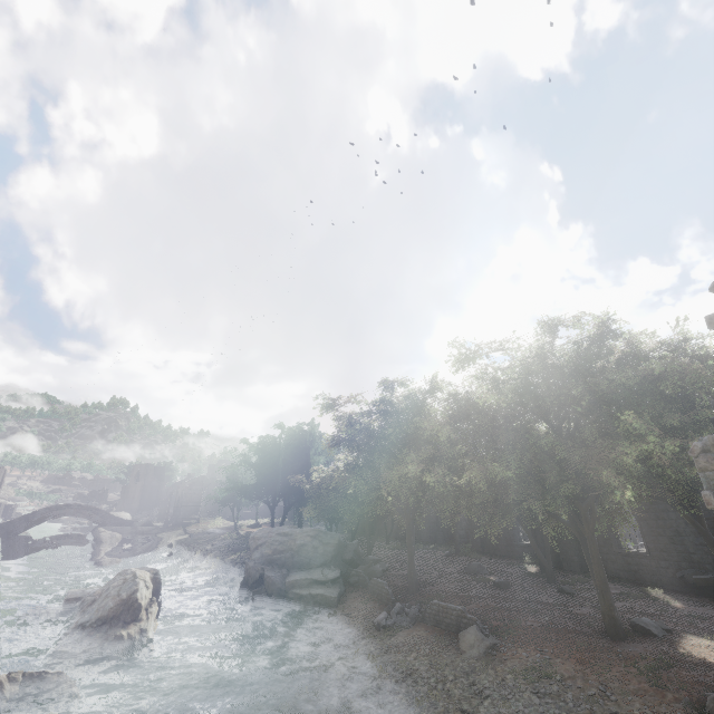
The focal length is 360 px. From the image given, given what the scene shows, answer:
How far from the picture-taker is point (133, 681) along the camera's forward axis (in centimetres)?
1495

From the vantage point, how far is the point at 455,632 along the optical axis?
14656mm

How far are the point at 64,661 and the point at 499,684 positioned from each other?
1686 cm

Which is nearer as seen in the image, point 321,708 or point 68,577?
point 321,708

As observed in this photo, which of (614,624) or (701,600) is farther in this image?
(701,600)

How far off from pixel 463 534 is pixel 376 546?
10.4m

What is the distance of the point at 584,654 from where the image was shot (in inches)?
465

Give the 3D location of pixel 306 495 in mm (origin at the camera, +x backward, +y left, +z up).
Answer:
(-33719, 4794, -13119)

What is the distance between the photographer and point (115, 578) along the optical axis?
67.9 feet

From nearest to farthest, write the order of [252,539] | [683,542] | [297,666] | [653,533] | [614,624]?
[614,624] < [297,666] < [683,542] < [653,533] < [252,539]

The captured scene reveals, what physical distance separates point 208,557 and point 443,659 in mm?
27634

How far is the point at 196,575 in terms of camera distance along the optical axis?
95.0ft

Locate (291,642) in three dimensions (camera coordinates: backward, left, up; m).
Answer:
(-16.84, 3.08, -13.45)

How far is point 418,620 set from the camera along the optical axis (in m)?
16.3

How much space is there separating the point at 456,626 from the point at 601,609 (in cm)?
543

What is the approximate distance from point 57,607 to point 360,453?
19026mm

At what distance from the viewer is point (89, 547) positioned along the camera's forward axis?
42.6m

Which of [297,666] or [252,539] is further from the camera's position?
[252,539]

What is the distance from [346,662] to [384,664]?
1694 mm

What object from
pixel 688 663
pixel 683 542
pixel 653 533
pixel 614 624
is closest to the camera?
pixel 688 663

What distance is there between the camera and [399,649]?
46.8 ft

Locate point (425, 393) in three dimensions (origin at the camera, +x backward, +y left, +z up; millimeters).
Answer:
(-22203, -4267, -2255)

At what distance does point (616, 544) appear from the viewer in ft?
75.5
